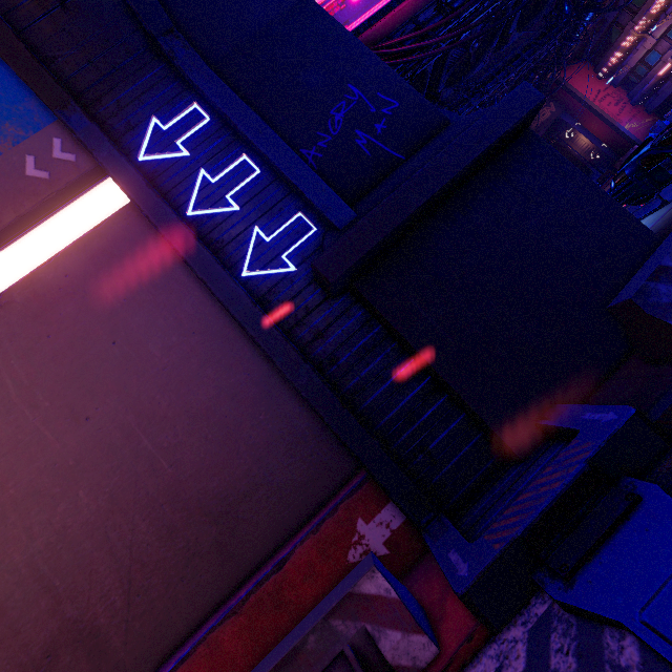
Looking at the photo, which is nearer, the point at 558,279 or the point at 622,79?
the point at 558,279

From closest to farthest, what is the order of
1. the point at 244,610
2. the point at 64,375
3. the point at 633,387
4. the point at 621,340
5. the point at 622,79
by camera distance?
the point at 633,387
the point at 244,610
the point at 621,340
the point at 64,375
the point at 622,79

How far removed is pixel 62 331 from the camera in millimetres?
5746

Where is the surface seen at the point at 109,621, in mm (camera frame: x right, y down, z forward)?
(-3209, 4043, 4766)

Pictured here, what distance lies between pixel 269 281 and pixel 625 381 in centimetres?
505

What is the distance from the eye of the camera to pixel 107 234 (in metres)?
6.08

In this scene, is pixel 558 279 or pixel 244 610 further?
pixel 558 279

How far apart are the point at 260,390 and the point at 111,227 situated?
13.3 ft

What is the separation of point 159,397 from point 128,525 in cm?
193

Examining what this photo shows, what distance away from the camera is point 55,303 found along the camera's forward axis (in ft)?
19.2

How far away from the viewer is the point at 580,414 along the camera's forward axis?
12.8ft

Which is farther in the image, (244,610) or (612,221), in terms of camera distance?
(612,221)

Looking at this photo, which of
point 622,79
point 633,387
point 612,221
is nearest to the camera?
point 633,387

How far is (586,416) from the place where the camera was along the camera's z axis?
12.4 feet

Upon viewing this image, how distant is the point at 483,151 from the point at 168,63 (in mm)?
5714

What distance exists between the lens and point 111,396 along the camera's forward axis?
218 inches

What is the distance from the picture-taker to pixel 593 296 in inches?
191

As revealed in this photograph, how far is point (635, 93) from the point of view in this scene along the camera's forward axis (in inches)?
1436

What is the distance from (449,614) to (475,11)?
18670 mm

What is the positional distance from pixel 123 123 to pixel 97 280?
111 inches

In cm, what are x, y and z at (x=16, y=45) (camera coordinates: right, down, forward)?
(-485, -441, 510)

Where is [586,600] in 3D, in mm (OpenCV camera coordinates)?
(1879, 1982, 2521)

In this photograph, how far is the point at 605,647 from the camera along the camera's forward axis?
2293 millimetres
